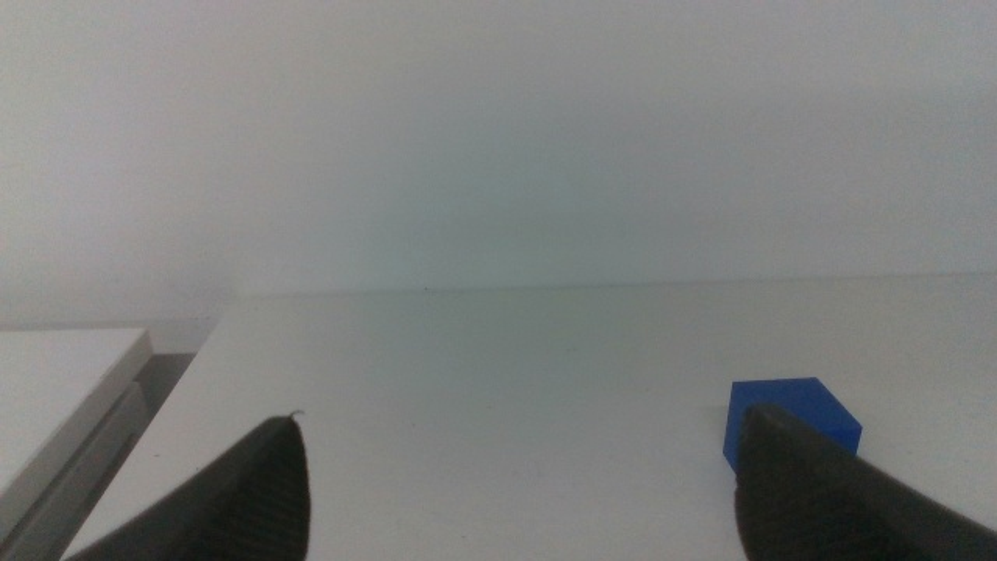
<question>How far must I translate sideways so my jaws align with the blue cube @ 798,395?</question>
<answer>right by 0.163 meters</answer>
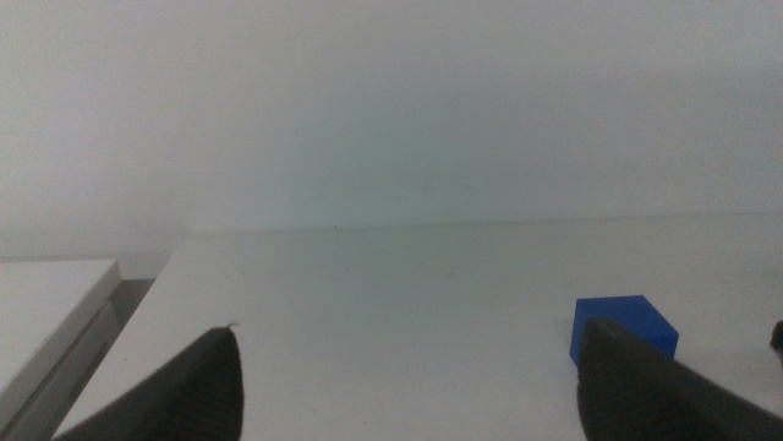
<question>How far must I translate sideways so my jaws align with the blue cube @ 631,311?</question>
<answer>right by 0.165 meters</answer>
